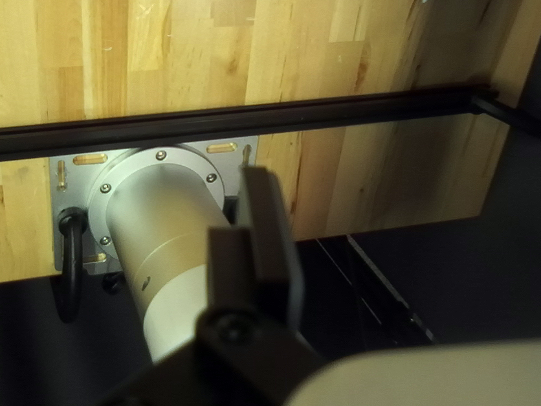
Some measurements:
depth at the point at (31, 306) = 86.5 cm
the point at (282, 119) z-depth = 61.1 cm
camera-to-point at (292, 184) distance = 67.3 cm
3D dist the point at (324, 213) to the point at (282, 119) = 13.7 cm
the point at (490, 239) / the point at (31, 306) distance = 56.3 cm
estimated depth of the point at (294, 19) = 57.9 cm
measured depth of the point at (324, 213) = 71.0 cm
